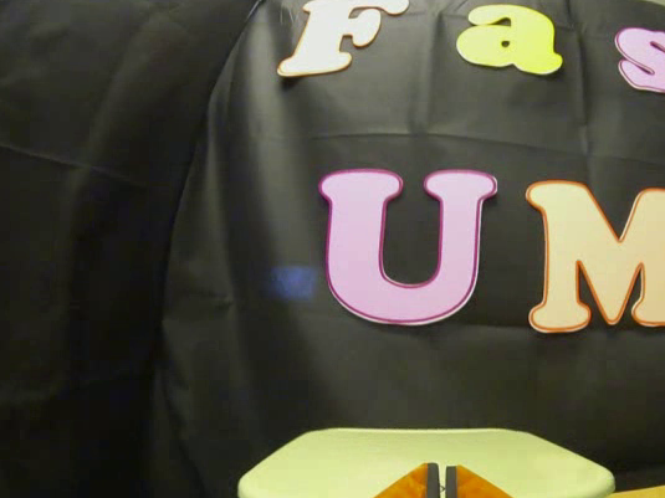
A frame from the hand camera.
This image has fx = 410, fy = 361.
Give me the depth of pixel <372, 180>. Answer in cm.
~67.3cm
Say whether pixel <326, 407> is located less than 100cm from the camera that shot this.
yes
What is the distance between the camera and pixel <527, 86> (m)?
~0.636m
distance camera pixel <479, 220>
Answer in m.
~0.610m
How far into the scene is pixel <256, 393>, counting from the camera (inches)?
~28.5in
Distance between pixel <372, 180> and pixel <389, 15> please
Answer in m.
~0.466m
